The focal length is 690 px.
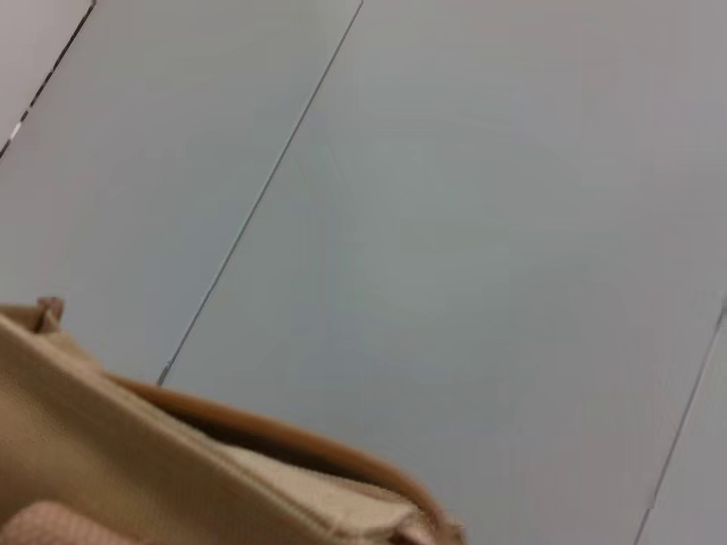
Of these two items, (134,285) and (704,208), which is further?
(134,285)

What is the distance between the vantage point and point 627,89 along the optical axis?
0.51 meters

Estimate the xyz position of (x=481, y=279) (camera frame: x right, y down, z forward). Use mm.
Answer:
(84, 4, 524)

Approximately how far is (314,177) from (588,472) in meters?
0.34

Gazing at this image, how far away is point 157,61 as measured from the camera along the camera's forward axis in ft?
2.54

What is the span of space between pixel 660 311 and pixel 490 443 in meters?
0.14

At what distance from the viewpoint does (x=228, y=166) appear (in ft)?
2.23

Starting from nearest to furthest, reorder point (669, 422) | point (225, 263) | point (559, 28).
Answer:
point (669, 422) < point (559, 28) < point (225, 263)

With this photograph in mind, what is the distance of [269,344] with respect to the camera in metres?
0.59

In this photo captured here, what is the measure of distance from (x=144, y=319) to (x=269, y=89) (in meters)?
0.26

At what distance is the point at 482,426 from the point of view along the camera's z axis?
19.29 inches

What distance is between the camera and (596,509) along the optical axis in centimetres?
44.1

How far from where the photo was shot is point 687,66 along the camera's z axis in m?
0.49

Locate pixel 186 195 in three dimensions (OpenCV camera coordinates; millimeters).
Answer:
(-184, -78, 690)

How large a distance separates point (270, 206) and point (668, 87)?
0.35 m

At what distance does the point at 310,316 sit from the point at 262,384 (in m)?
0.07

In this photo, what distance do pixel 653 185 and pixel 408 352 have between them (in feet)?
0.70

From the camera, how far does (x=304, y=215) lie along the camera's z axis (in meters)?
0.62

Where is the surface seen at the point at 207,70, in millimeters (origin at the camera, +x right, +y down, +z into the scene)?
(-175, -217, 738)

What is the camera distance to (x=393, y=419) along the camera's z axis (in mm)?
521

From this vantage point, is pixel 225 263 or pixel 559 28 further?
pixel 225 263

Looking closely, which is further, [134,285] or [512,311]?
[134,285]

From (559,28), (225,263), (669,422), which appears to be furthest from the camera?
(225,263)
